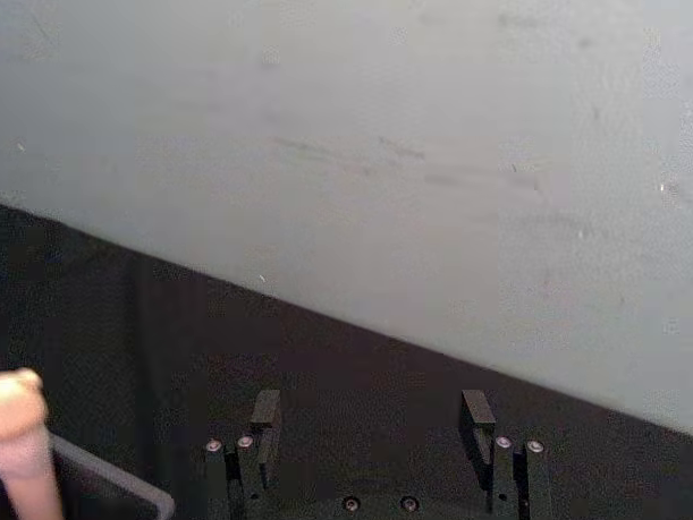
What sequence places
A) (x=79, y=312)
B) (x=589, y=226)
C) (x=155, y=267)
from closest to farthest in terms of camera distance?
(x=589, y=226), (x=79, y=312), (x=155, y=267)

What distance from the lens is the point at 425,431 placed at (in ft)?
1.140

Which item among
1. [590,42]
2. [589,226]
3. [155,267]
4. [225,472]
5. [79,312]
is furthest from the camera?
[155,267]

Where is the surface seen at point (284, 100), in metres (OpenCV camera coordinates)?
(-0.051, -0.132, 0.368)

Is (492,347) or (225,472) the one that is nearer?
(225,472)

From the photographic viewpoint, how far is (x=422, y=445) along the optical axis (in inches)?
13.24

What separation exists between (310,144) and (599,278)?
26.3 centimetres

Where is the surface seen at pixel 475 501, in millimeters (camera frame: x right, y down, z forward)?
(91, 169, 309)

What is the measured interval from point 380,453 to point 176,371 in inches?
6.71

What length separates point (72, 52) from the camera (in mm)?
405

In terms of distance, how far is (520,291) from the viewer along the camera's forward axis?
38.5 cm

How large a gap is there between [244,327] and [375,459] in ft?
0.542

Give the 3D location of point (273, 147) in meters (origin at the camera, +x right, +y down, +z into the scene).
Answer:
(-0.063, -0.098, 0.390)

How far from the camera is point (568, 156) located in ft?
1.069

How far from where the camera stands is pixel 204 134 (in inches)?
15.87

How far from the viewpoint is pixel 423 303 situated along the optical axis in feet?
1.372

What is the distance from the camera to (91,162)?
0.454 m

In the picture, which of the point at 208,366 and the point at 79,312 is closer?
the point at 208,366

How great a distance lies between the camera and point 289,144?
0.384 m

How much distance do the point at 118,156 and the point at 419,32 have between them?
0.310m

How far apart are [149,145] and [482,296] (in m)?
0.341

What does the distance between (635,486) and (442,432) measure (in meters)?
0.156
